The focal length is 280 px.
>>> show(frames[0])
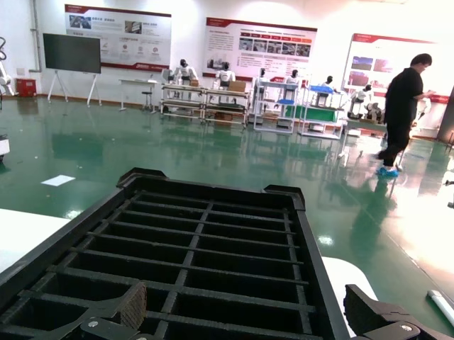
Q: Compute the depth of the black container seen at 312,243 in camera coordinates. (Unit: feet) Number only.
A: 1.2
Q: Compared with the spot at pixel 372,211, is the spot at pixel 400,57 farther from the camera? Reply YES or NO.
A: YES
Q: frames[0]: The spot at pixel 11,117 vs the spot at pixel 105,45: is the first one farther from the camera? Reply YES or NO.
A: NO
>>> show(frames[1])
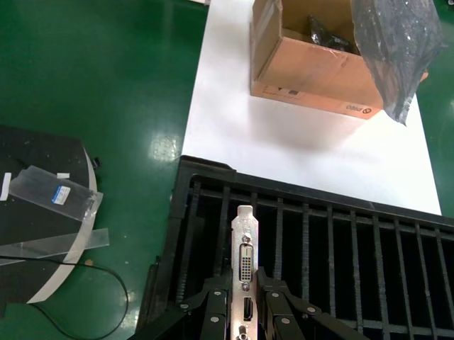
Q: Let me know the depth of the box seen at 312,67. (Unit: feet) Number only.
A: 1.7
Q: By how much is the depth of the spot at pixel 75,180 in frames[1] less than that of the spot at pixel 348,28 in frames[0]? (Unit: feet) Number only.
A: 16.7
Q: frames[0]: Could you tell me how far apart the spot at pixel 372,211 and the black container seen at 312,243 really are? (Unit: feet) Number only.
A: 9.1
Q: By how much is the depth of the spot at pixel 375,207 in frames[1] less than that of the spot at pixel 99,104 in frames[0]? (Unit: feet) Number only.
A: 20.9
